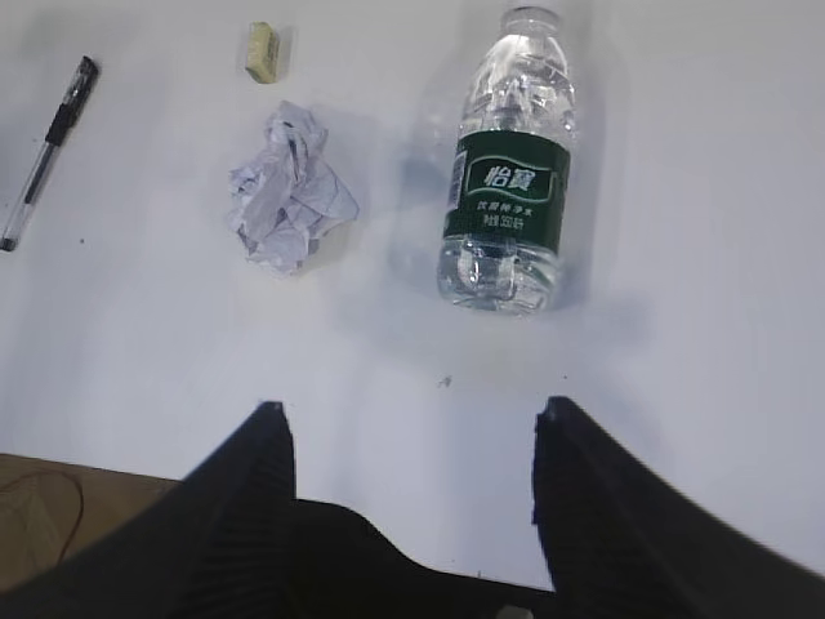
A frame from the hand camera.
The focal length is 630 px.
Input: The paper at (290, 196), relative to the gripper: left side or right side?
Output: Left.
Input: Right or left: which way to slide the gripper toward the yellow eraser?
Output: Left.
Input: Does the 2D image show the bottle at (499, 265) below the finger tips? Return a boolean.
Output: False.
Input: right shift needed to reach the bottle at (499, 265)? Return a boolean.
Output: True
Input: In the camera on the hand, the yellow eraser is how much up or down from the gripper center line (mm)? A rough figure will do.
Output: 43 mm up.
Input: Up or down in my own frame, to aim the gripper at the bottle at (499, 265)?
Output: Down.
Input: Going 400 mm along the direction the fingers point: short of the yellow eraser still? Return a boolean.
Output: False
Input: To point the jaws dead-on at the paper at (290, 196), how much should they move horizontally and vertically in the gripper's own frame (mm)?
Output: 62 mm left, 29 mm down.
